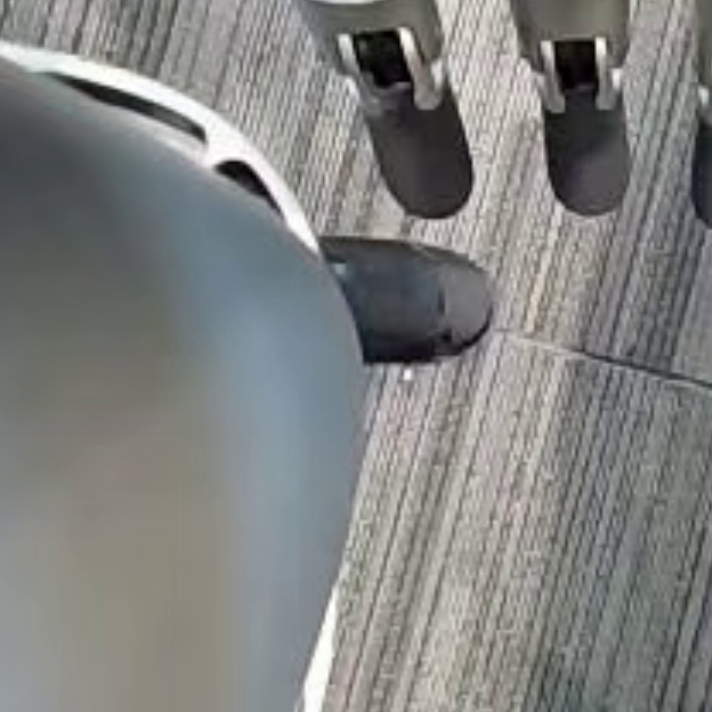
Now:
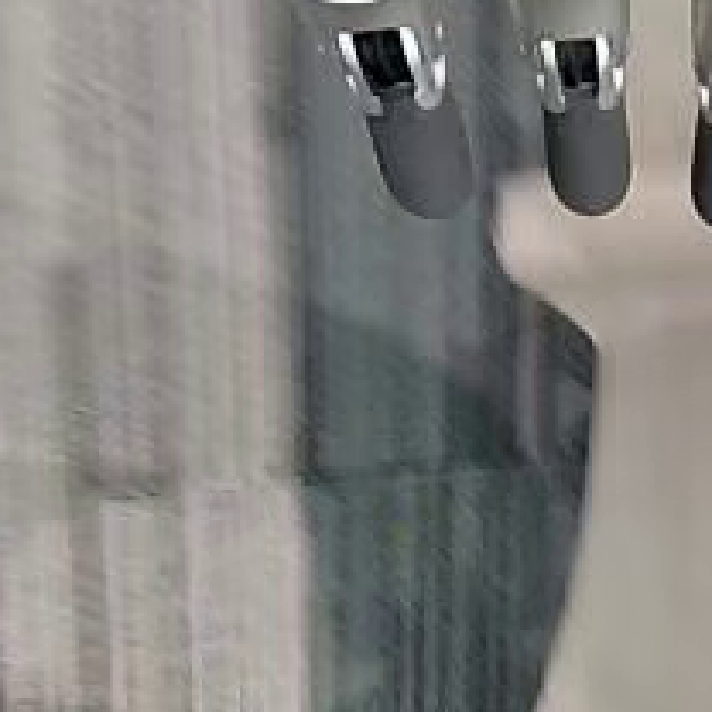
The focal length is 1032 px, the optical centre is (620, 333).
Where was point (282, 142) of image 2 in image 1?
hidden
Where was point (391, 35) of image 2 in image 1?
on the gripper
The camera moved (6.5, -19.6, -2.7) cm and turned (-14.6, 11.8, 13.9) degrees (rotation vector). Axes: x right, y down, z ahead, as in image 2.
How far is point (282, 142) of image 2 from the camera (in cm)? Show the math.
Same point in image 1: hidden, so can't triangulate
Depth by eye ≈ 58.8 cm
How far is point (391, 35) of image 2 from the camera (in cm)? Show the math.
Same point in image 1: it moves with the camera, so can't triangulate
Depth by eye ≈ 14.0 cm
